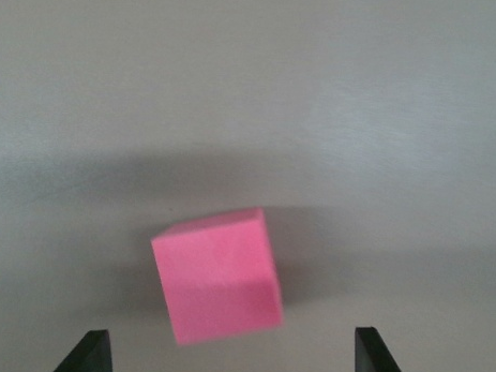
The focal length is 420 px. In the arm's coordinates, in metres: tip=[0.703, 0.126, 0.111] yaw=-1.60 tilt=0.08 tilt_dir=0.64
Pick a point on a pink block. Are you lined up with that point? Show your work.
Pink block: pixel (214, 261)
Where the gripper would land: (245, 292)
Error right in the image ≈ -0.015 m
Error up in the image ≈ 0.017 m
Image right, in the arm's axes = (cos(yaw), sin(yaw)) = (cos(-1.60), sin(-1.60)) = (-0.029, -1.000)
Image up, in the arm's axes = (-sin(yaw), cos(yaw)) = (1.000, -0.029)
Move = error right * image right + error up * image up = -0.015 * (-0.029, -1.000) + 0.017 * (1.000, -0.029) = (0.017, 0.015) m
Target = tip + move = (0.703, 0.126) + (0.017, 0.015) = (0.720, 0.141) m
Length of the move = sqrt(0.017^2 + 0.015^2) = 0.023 m
Lined up (within 0.02 m)? 0.023 >= 0.02, so no
